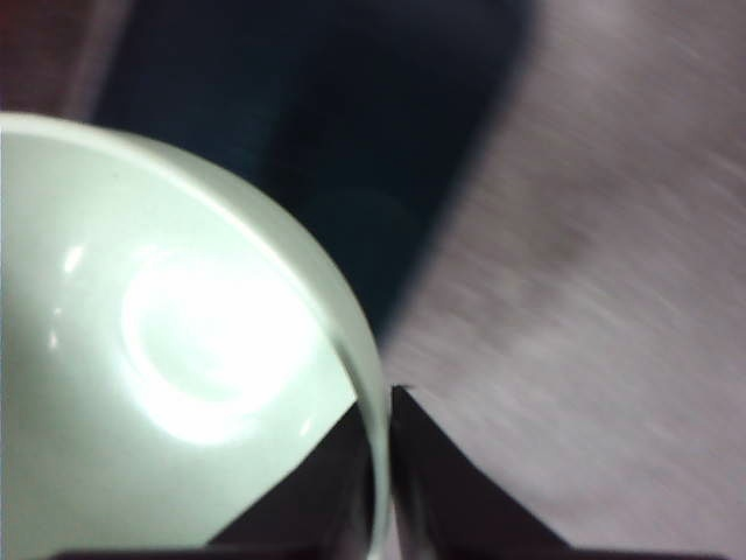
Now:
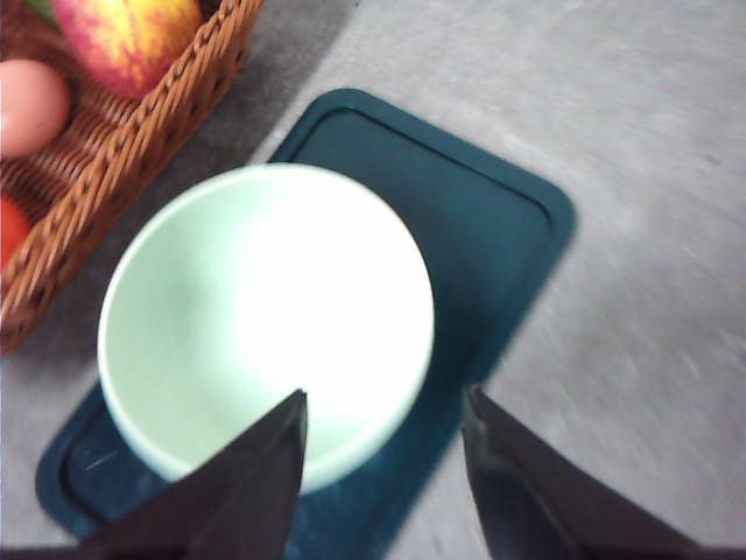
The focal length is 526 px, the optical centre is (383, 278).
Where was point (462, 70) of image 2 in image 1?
out of view
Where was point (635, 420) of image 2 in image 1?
[603, 271]
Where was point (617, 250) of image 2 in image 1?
[604, 62]
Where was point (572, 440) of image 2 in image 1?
[532, 295]
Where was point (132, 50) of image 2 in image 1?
out of view
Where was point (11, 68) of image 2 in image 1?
out of view
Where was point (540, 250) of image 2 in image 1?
[505, 72]
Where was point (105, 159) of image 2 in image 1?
out of view
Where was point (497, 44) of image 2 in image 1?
out of view
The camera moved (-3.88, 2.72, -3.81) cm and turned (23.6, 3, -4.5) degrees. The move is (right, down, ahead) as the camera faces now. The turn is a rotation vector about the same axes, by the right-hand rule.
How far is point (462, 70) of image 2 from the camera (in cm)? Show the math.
In image 1: out of view, so can't triangulate
Estimated depth ≈ 30.2 cm
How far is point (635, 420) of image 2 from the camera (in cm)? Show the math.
In image 1: (603, 271)
Lens distortion: small
Corrected for the turn = (603, 271) rotated by (-23.6, -3, 4.5) degrees = (580, 515)
Disparity in y = 515 - 420 = 95 px
Pixels from centre = 515 - 278 = 237 px
Depth = (focal length × move down - pixels from centre × move ahead) / disparity = (526 × 2.72 - 237 × (-3.81)) / 95 = (1430.72 - (-902.97)) / 95 = 2333.69 / 95 = 24.6 cm
